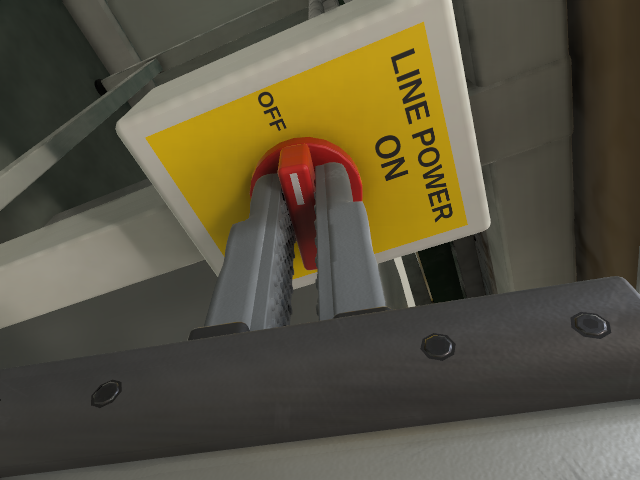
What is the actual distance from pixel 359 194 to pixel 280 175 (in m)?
0.037

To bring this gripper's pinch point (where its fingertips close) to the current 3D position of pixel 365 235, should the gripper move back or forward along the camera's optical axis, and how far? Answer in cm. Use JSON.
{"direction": "back", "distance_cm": 4.6}

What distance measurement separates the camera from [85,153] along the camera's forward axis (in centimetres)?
97.6

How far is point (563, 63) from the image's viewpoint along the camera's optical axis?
0.179 m

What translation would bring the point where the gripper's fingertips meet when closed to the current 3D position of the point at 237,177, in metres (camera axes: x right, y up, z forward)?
(-0.025, 0.006, 0.004)

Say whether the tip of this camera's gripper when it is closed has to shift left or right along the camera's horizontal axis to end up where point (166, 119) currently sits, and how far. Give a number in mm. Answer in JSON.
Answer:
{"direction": "left", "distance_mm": 47}

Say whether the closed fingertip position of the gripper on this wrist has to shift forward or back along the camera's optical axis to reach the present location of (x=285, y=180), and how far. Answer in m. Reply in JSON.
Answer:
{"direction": "back", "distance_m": 0.022}

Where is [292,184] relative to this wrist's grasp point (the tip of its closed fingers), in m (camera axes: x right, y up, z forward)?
(-0.003, 0.000, -0.021)

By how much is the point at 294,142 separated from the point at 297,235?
0.105 ft

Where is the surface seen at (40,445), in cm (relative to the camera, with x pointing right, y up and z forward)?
(-3.9, -2.9, 5.9)

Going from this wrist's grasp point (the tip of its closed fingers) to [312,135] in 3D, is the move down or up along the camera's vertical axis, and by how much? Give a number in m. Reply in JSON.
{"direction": "up", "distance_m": 0.020}

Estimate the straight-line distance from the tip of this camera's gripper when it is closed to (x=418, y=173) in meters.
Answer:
0.044

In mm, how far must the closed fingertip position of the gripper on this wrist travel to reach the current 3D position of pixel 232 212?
33

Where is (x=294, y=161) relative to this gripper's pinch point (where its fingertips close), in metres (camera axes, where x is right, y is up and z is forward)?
(-0.003, 0.007, -0.021)

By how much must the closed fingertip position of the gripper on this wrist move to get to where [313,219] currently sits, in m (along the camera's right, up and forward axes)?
(0.003, -0.010, -0.013)

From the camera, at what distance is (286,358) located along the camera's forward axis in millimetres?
63

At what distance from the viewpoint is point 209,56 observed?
1169mm

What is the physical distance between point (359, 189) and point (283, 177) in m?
0.035

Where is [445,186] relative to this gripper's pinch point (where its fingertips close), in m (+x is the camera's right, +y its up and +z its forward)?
(0.054, 0.003, 0.008)

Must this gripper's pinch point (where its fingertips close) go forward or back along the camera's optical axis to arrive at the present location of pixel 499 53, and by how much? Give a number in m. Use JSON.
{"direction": "forward", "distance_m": 0.025}
